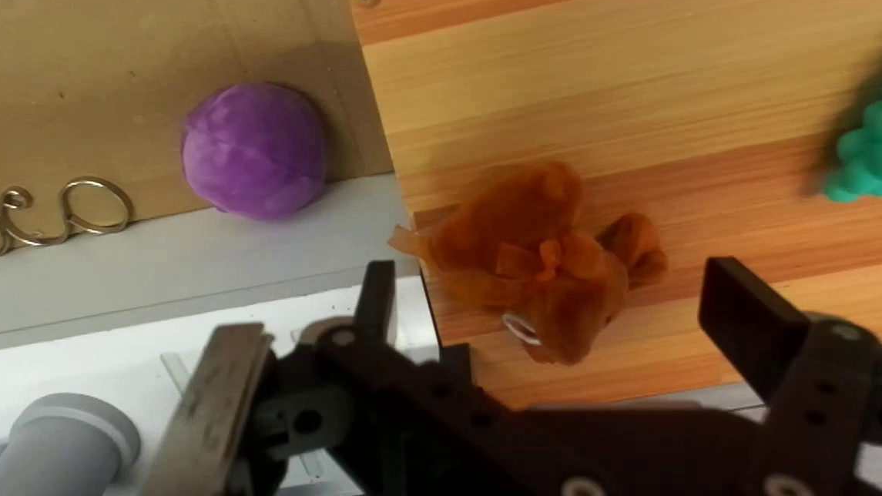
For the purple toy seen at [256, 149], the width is six centimetres.
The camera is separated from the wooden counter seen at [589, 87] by eighteen centimetres.
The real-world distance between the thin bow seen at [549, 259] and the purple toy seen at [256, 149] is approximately fourteen centimetres.
